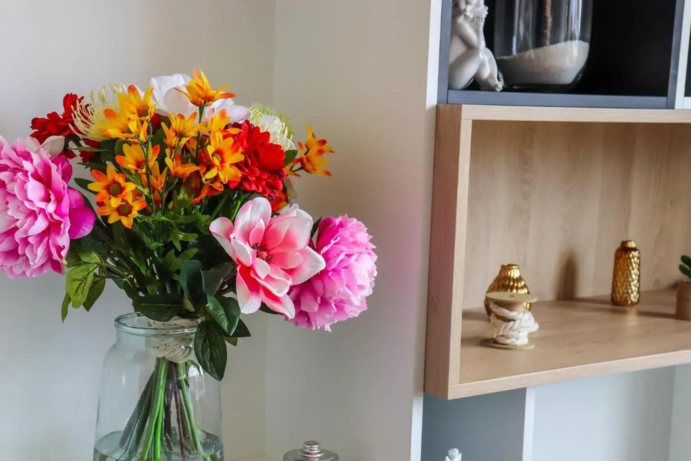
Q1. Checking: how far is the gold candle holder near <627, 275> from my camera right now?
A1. About 2.10m from the camera.

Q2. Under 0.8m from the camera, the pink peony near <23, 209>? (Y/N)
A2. N.

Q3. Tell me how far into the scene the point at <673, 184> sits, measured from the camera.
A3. Estimated at 2.23m.

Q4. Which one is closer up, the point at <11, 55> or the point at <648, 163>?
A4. The point at <11, 55> sits closer.

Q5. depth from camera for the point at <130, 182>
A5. Close to 1.49m.

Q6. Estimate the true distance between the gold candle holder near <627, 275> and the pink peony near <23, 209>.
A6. My estimate is 1.00m.

